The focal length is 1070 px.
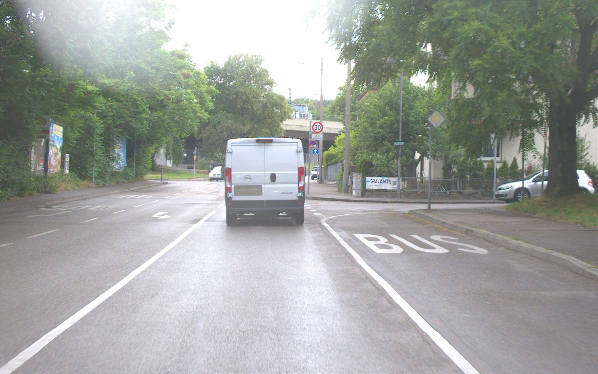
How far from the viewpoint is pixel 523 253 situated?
61.8 feet

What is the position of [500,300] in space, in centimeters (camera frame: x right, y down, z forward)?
(239, 137, 1250)

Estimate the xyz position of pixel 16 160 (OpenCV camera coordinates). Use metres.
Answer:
(-10.50, -0.85, 39.95)

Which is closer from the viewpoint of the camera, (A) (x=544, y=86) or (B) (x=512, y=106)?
(B) (x=512, y=106)

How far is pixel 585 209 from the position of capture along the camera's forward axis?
29044 millimetres

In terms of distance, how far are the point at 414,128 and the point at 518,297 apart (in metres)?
37.3

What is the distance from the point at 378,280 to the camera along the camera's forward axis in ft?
47.4

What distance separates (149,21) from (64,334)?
39.5 meters

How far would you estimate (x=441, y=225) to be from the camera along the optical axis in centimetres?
2806

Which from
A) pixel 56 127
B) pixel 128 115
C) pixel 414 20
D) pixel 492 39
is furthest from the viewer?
pixel 128 115

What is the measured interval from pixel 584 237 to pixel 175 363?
14396 millimetres

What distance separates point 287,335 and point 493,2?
75.3ft

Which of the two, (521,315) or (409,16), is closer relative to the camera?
(521,315)

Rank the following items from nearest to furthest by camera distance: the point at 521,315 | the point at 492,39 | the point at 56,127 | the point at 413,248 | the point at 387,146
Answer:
the point at 521,315 → the point at 413,248 → the point at 492,39 → the point at 56,127 → the point at 387,146

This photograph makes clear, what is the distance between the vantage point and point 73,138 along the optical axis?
54898mm

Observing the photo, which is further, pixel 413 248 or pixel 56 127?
pixel 56 127

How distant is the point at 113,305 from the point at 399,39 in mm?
22584

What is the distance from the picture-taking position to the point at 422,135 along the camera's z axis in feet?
162

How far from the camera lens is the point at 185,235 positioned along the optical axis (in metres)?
23.1

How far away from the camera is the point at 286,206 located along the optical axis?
26.2 meters

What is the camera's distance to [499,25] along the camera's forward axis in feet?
92.7

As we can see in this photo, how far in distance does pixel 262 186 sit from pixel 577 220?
26.2 ft

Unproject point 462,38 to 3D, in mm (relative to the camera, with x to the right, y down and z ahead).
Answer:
(4812, -4179, 30976)
